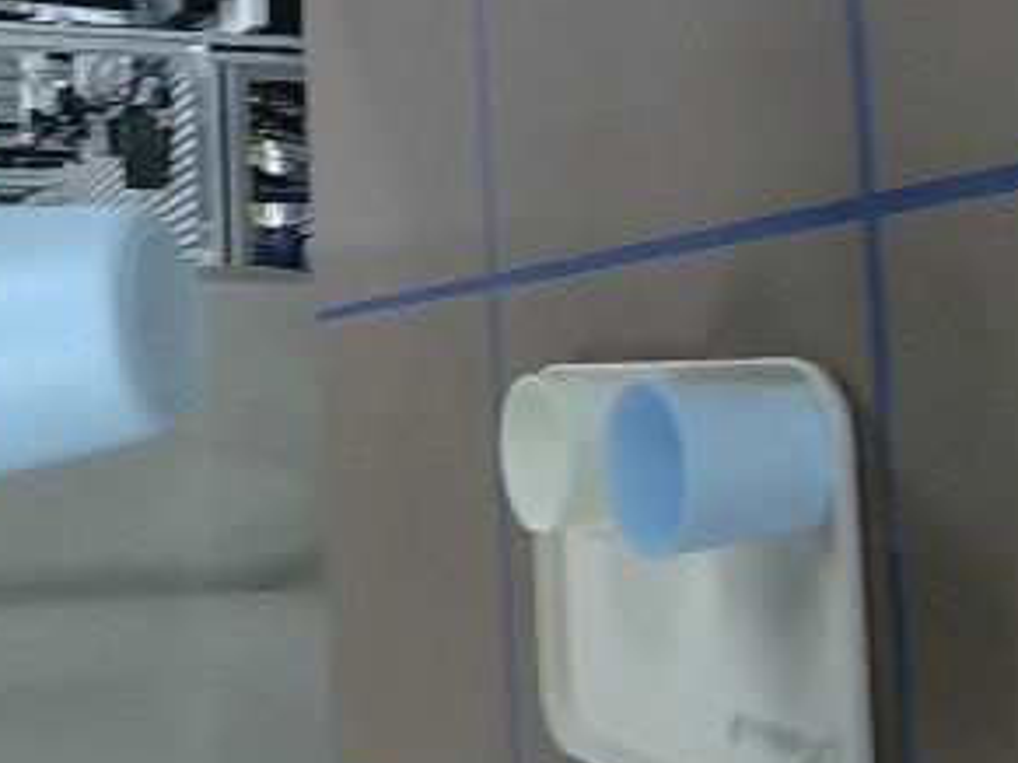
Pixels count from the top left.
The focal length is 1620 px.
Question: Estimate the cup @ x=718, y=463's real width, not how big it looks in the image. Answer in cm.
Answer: 9.6

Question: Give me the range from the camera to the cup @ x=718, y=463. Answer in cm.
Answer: 65.6

